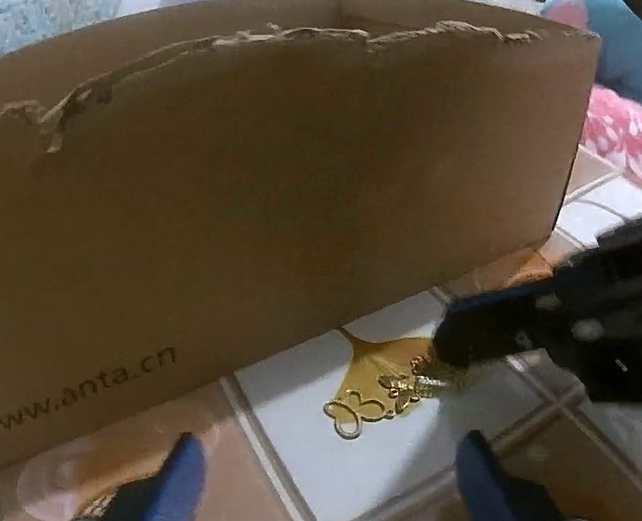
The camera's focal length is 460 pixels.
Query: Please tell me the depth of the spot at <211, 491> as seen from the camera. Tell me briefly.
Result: It's about 0.123 m away.
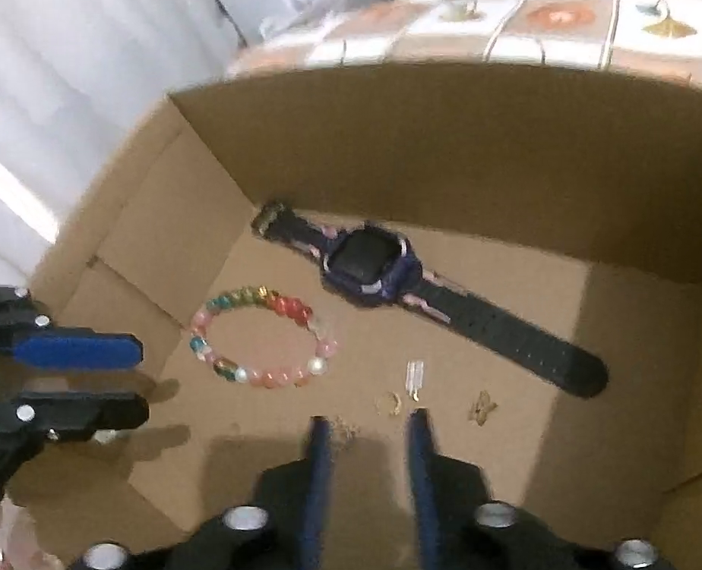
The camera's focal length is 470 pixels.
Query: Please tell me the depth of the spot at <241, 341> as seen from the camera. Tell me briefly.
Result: It's about 0.269 m away.
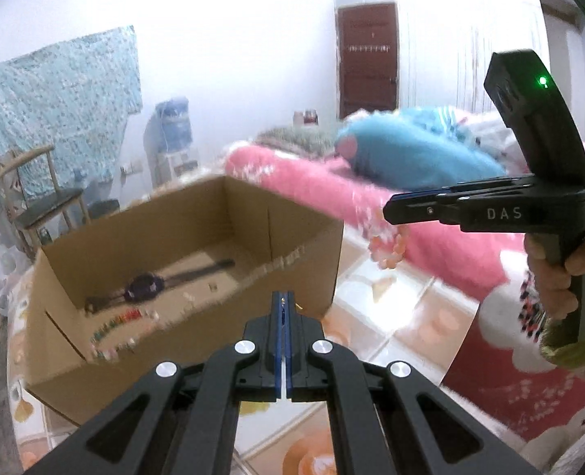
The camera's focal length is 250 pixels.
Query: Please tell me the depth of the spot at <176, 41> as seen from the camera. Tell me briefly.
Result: It's about 1.320 m away.
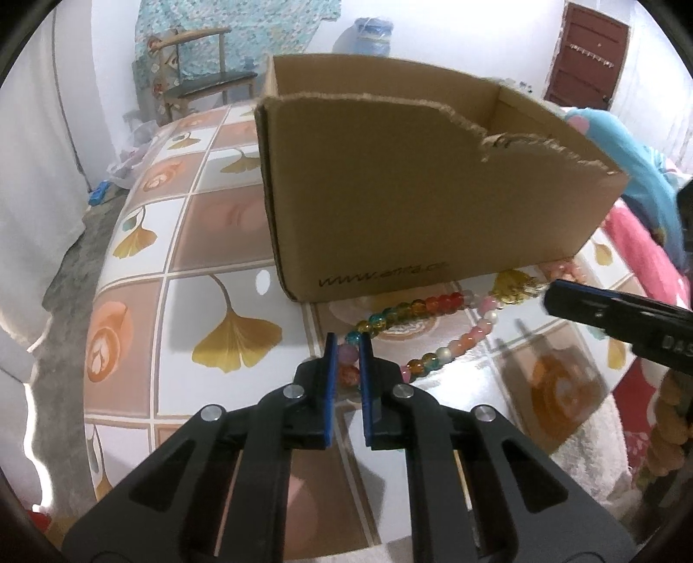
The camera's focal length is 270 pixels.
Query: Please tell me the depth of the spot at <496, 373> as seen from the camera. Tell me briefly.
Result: It's about 0.134 m away.
